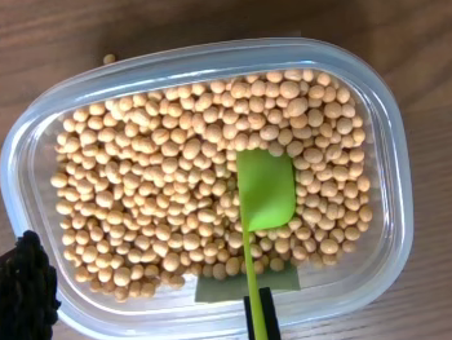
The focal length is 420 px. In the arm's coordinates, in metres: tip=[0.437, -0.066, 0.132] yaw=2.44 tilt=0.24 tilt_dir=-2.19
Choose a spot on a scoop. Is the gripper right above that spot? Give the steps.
Scoop: at (265, 171)
Where the gripper would land: (250, 156)
Error right in the picture: about 0.007 m
Error up in the picture: about -0.006 m
Picture right, in the arm's axes = (cos(yaw), sin(yaw)) = (cos(2.44), sin(2.44)) = (-0.764, 0.645)
Picture up, in the arm's axes = (-sin(yaw), cos(yaw)) = (-0.645, -0.764)
Move = error right * picture right + error up * picture up = 0.007 * (-0.764, 0.645) + (-0.006) * (-0.645, -0.764) = (-0.001, 0.009) m
Goal = tip + move = (0.437, -0.066) + (-0.001, 0.009) = (0.436, -0.057) m
Distance to move = sqrt((-0.001)^2 + 0.009^2) = 0.009 m
Lined up (within 0.02 m)? 0.009 < 0.02, so yes
